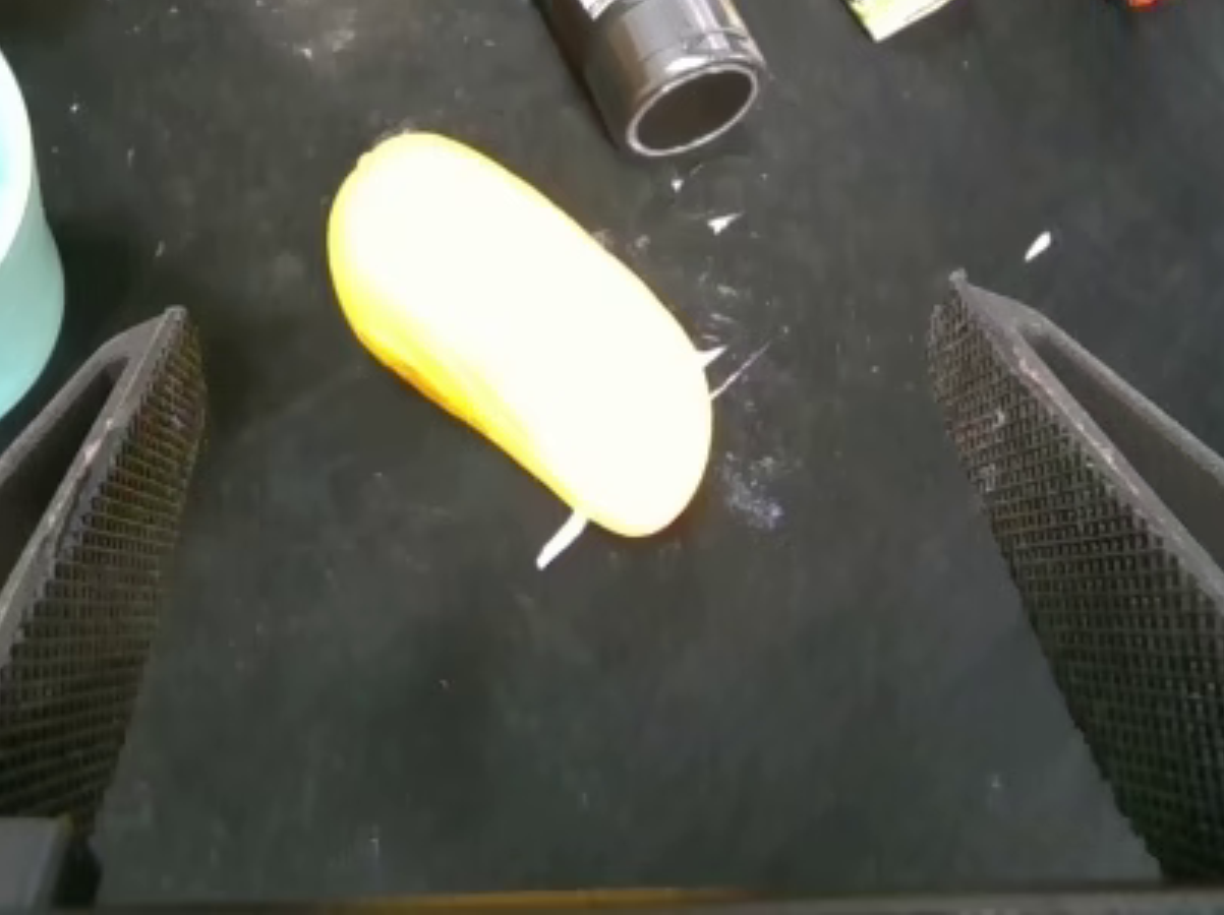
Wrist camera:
the mango at (520, 367) physical width	0.055 m
length (the mango at (520, 367))	0.116 m
